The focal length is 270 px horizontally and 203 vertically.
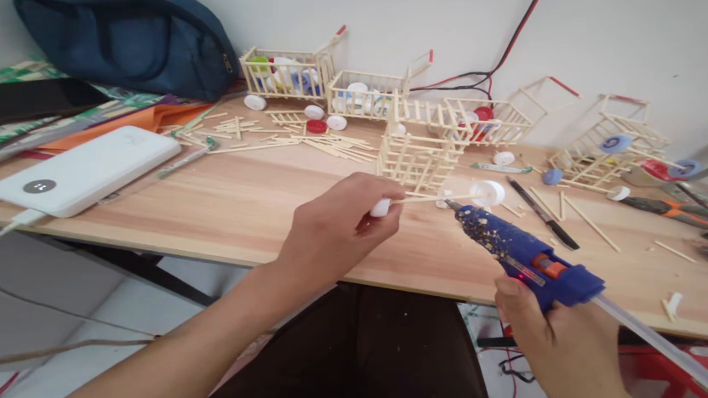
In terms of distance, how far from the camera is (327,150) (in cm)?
40.3

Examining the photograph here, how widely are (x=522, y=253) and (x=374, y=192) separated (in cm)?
10.5

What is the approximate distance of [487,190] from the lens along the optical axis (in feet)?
0.79

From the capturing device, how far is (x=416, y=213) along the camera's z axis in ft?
1.11

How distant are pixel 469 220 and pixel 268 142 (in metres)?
0.32

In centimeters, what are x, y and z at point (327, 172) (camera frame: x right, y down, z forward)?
(-3.4, -4.9, 37.4)

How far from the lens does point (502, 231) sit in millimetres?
170

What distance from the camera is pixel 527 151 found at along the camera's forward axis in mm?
470

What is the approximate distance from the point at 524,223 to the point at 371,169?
233mm

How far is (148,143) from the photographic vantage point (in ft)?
1.10

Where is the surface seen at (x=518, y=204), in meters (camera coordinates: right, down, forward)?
(0.242, 0.011, 0.371)

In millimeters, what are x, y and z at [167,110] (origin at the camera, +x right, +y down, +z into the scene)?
(-239, -153, 370)

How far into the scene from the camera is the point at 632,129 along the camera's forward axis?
32.4 centimetres

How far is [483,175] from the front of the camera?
1.331 feet

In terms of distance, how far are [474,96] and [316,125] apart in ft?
0.90

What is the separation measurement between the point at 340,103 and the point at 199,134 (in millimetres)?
208

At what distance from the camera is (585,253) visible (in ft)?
1.05
